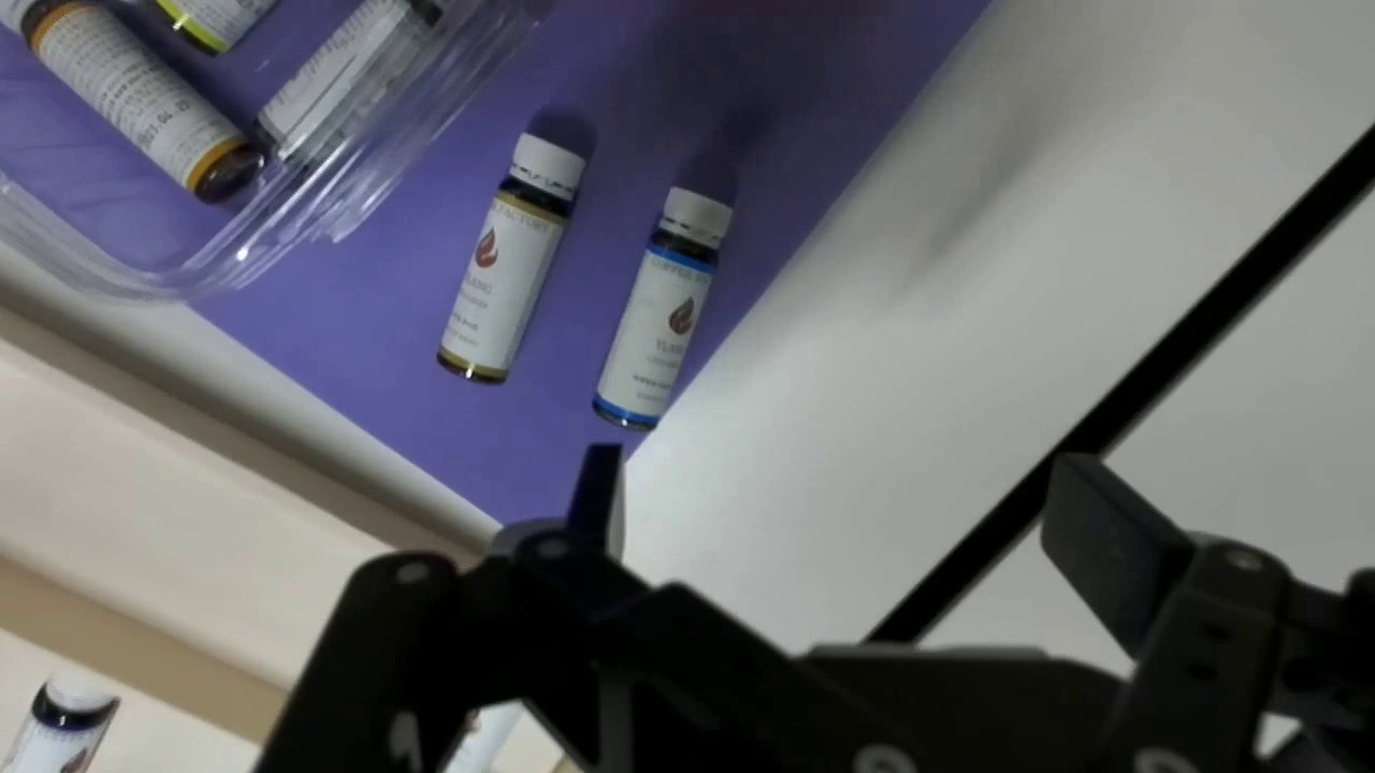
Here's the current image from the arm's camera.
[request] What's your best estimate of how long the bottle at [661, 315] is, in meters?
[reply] Probably 0.077 m.
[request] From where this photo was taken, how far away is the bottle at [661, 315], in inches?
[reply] It's about 9.8 in away.
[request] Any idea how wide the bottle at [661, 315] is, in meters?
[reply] roughly 0.022 m
